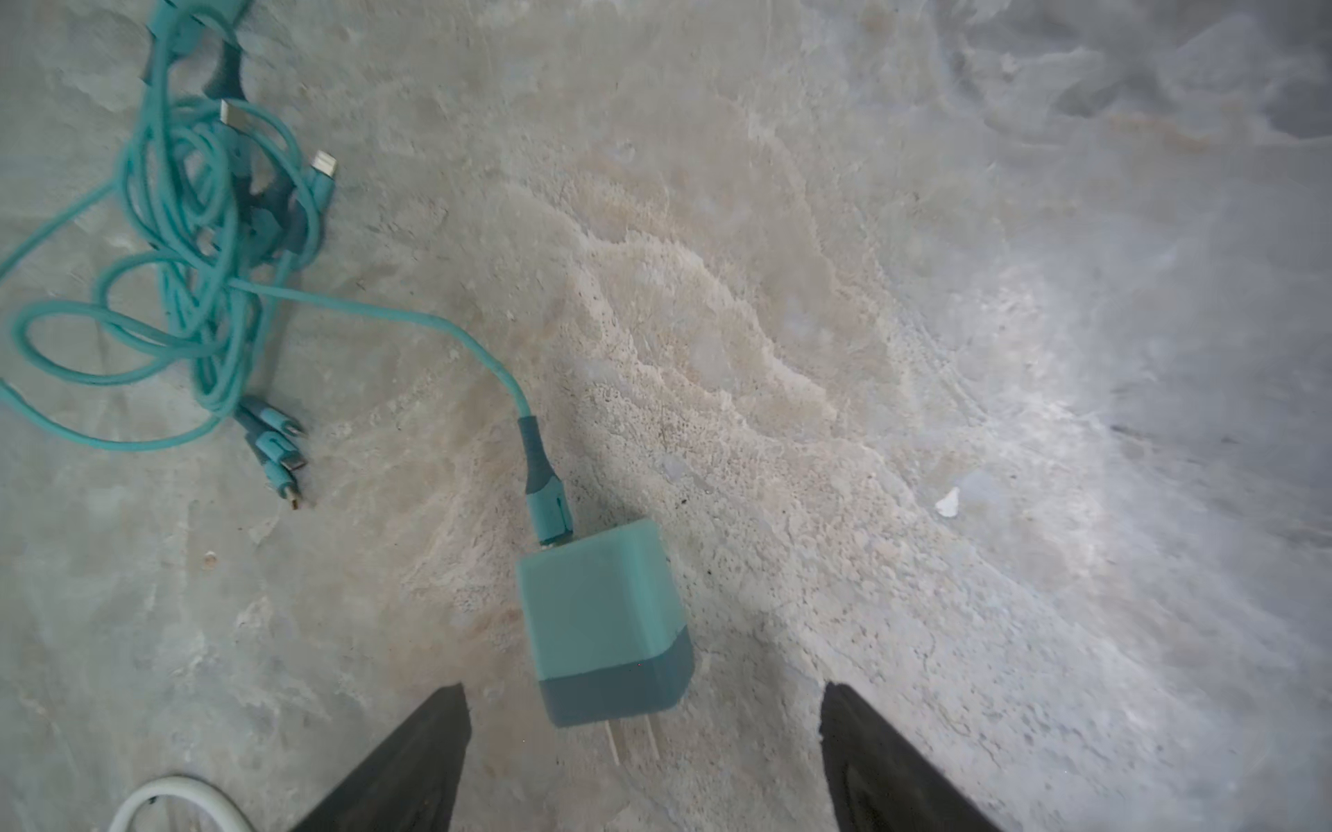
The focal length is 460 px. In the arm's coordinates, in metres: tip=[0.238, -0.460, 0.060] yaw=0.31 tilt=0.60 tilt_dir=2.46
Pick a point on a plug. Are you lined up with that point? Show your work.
Plug: pixel (605, 626)
Spot straight below the gripper: (681, 648)
Offset right in the image ~ -0.019 m
Offset up in the image ~ 0.006 m
Image right, in the arm's axes = (cos(yaw), sin(yaw)) = (cos(0.31), sin(0.31)) = (0.952, 0.305)
Image up, in the arm's axes = (-sin(yaw), cos(yaw)) = (-0.305, 0.952)
Move = offset right * image right + offset up * image up = -0.019 * (0.952, 0.305) + 0.006 * (-0.305, 0.952) = (-0.020, 0.000) m
Goal = tip + move = (0.238, -0.460) + (-0.020, 0.000) = (0.218, -0.460) m
Length of the move = sqrt((-0.020)**2 + 0.000**2) = 0.02000 m
Lined up (within 0.02 m)? 0.02000 >= 0.02, so no
